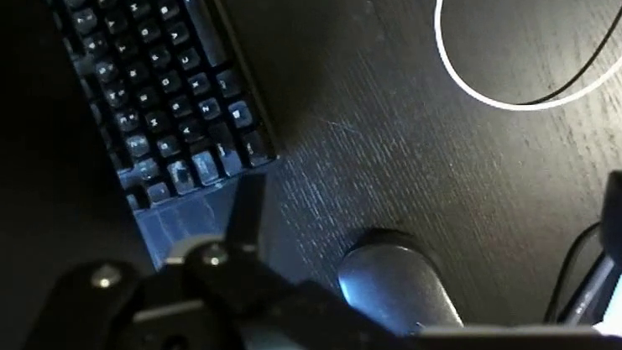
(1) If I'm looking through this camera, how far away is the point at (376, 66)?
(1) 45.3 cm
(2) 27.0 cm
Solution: 1
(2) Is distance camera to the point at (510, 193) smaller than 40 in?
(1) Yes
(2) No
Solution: 1
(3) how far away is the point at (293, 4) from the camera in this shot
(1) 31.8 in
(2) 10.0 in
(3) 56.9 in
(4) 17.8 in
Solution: 4
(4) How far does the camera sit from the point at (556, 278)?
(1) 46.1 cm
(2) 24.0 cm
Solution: 1
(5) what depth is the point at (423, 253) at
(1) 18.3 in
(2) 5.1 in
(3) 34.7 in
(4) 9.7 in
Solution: 1
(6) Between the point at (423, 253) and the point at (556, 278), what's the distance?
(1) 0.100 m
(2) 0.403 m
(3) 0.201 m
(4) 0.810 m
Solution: 1
